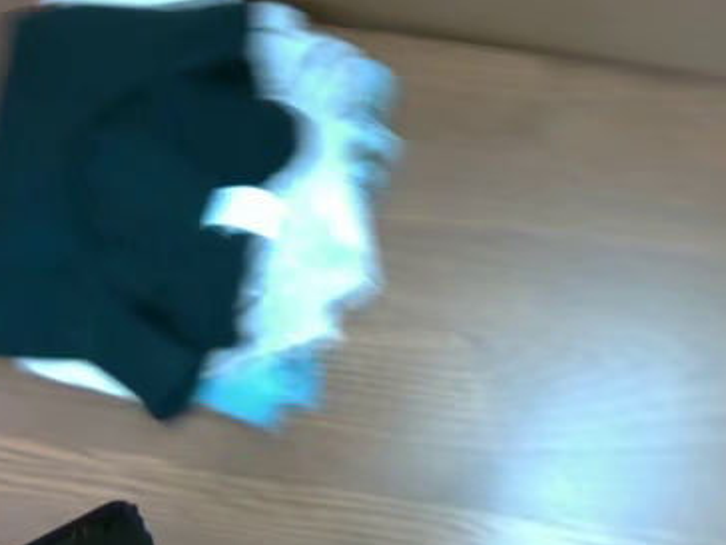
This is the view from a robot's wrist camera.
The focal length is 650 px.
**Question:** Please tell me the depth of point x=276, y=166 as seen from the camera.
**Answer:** 16.8 inches

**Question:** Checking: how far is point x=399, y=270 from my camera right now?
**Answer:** 19.5 inches

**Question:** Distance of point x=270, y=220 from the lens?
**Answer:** 16.1 inches

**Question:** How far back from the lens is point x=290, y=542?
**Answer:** 17.3 inches

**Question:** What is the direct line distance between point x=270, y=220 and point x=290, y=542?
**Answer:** 8.5 inches

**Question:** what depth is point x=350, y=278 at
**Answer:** 16.4 inches

